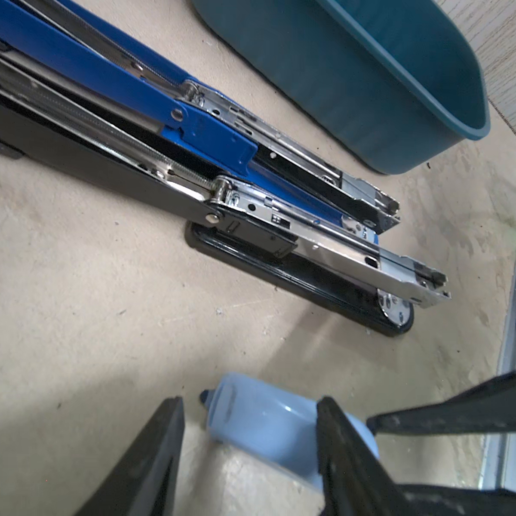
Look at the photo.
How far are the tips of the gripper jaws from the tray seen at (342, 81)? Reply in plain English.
Distance from the fingertips to the tray seen at (342, 81): 189 millimetres.

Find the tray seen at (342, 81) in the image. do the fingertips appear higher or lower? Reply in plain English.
The fingertips are lower in the image.

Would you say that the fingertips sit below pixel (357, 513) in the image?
No.

